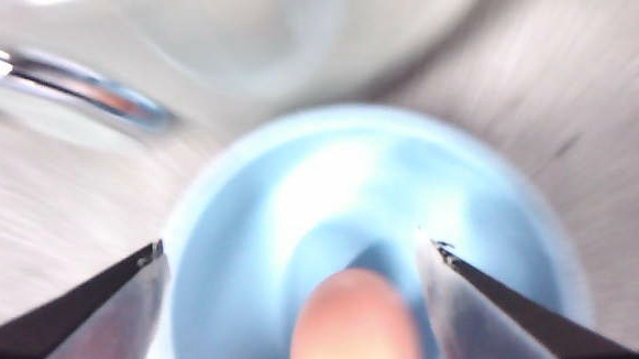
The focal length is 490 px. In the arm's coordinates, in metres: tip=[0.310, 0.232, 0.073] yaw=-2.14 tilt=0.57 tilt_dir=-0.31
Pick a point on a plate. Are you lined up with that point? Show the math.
Plate: pixel (265, 225)
Spot straight below the gripper: (316, 252)
Error right in the image ≈ -0.017 m
Error up in the image ≈ 0.009 m
Image right, in the arm's axes = (cos(yaw), sin(yaw)) = (cos(-2.14), sin(-2.14)) = (-0.539, -0.842)
Image up, in the arm's axes = (-sin(yaw), cos(yaw)) = (0.842, -0.539)
Move = error right × image right + error up × image up = -0.017 × (-0.539, -0.842) + 0.009 × (0.842, -0.539) = (0.017, 0.009) m
New position = tip + move = (0.310, 0.232) + (0.017, 0.009) = (0.327, 0.241) m
Distance to move = √(0.017² + 0.009²) = 0.019 m
Lined up (within 0.02 m)? 0.019 < 0.02, so yes
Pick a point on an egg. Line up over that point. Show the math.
Egg: pixel (360, 340)
Spot straight below the gripper: (316, 252)
Error right in the image ≈ 0.017 m
Error up in the image ≈ -0.026 m
Image right, in the arm's axes = (cos(yaw), sin(yaw)) = (cos(-2.14), sin(-2.14)) = (-0.539, -0.842)
Image up, in the arm's axes = (-sin(yaw), cos(yaw)) = (0.842, -0.539)
Move = error right × image right + error up × image up = 0.017 × (-0.539, -0.842) + (-0.026) × (0.842, -0.539) = (-0.031, 0.000) m
New position = tip + move = (0.310, 0.232) + (-0.031, 0.000) = (0.279, 0.232) m
Distance to move = √((-0.031)² + 0.000²) = 0.031 m
Lined up before the move (within 0.02 m)? 0.031 ≥ 0.02, so no
